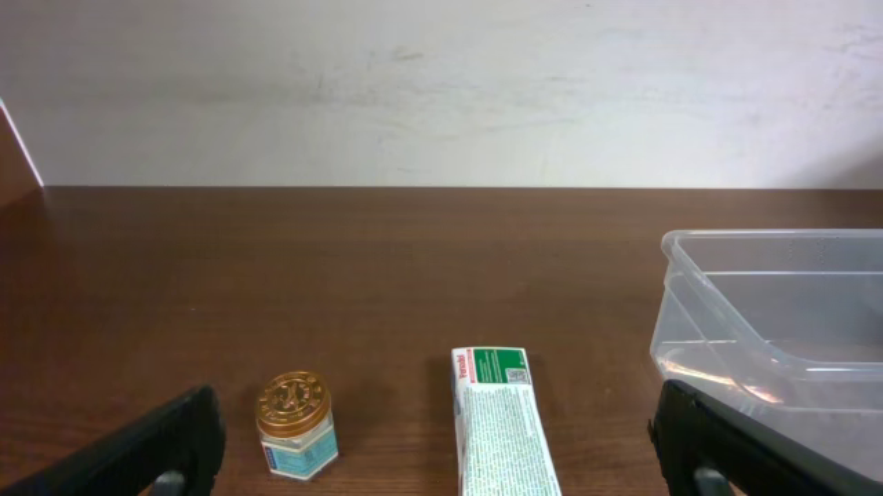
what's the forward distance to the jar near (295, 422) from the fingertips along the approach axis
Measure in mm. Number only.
101
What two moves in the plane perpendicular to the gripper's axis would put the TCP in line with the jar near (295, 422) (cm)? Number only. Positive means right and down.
(-7.7, 11.5)
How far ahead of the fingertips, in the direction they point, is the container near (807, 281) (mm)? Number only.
210
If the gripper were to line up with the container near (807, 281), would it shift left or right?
right
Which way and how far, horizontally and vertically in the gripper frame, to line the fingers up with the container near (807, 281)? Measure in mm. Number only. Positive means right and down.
(267, 91)
